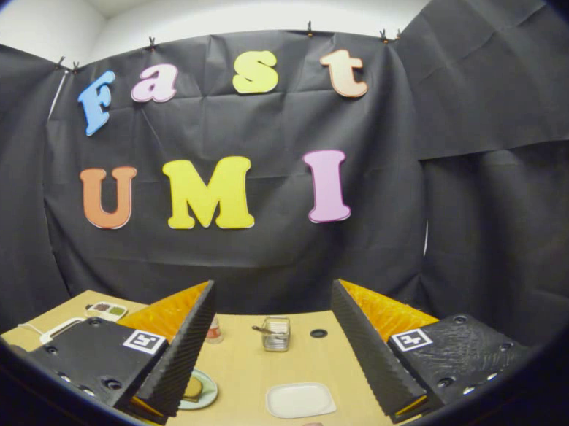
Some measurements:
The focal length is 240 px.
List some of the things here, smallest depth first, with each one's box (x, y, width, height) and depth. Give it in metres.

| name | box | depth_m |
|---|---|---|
| wire basket | [262, 317, 28, 35] | 0.510 |
| colourful foam letter | [80, 166, 57, 63] | 0.840 |
| colourful foam letter | [78, 71, 37, 65] | 0.878 |
| colourful foam letter | [303, 150, 48, 73] | 0.885 |
| colourful foam letter | [163, 156, 92, 73] | 0.893 |
| colourful foam letter | [131, 63, 47, 40] | 0.899 |
| colourful foam letter | [321, 49, 47, 49] | 0.912 |
| black curtain | [45, 31, 380, 283] | 0.915 |
| colourful foam letter | [232, 51, 47, 43] | 0.917 |

